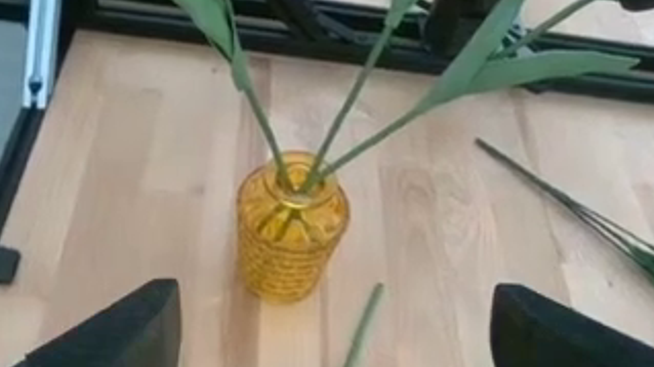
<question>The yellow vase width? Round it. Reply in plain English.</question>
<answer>Measured across, the yellow vase comes to 7 centimetres.</answer>
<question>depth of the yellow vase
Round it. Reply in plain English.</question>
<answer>Measured from the camera, the yellow vase is 40 centimetres away.</answer>
